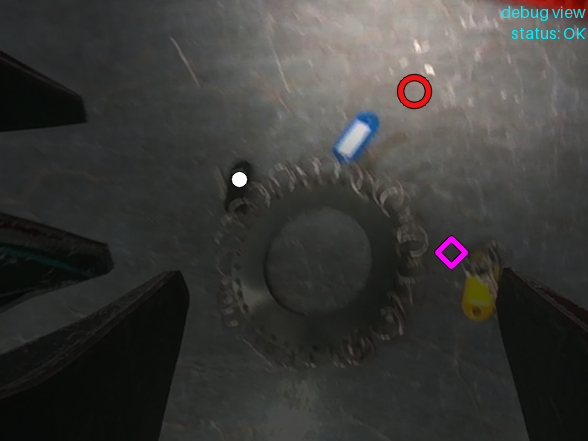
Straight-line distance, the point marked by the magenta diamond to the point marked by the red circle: 0.138 m.
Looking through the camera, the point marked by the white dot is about 0.474 m away.
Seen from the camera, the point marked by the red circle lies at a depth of 0.449 m.
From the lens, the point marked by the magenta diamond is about 0.402 m away.
